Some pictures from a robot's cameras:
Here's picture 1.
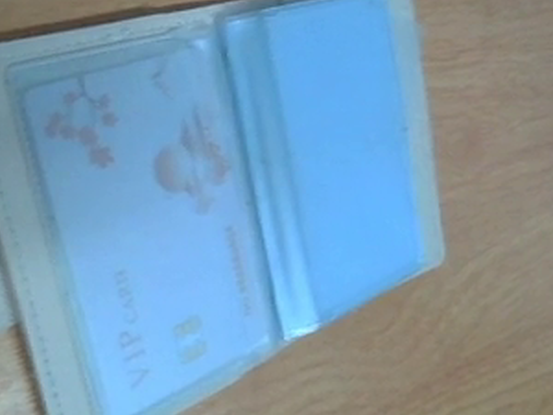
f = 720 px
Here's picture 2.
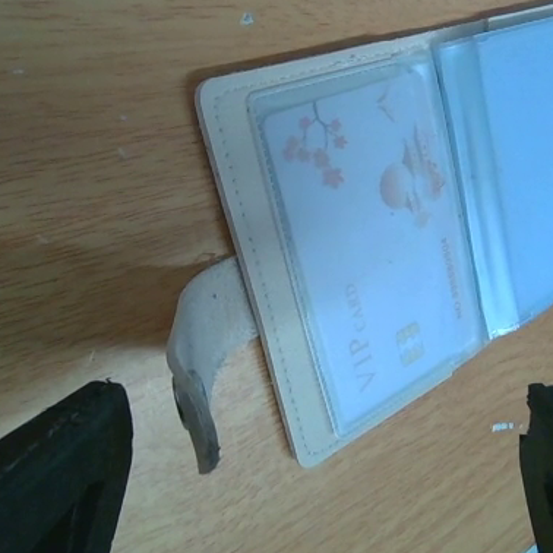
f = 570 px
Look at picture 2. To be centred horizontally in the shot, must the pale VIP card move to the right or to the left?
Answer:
left
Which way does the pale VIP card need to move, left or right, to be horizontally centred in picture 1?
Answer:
right
